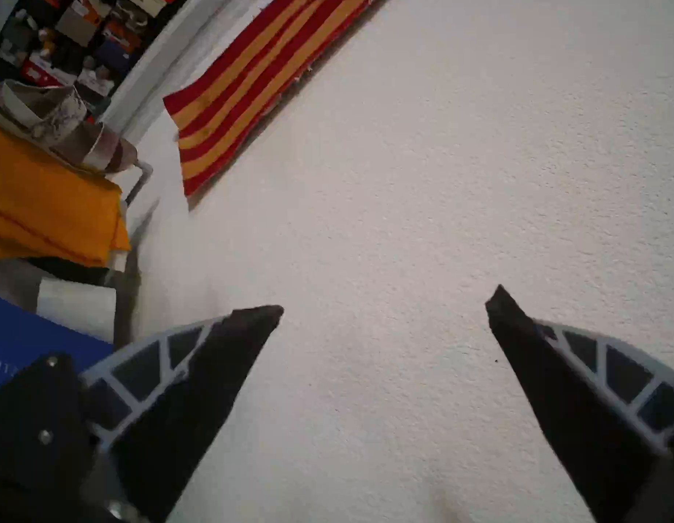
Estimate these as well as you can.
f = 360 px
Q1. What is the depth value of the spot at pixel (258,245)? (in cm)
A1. 42.3 centimeters

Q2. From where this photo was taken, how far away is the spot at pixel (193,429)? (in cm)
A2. 8.0 centimeters

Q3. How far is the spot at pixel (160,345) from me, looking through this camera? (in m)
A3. 0.085 meters

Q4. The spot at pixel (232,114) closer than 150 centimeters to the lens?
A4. yes

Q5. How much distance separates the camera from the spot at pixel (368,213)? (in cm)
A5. 33.0 centimeters

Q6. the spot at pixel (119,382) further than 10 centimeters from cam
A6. no

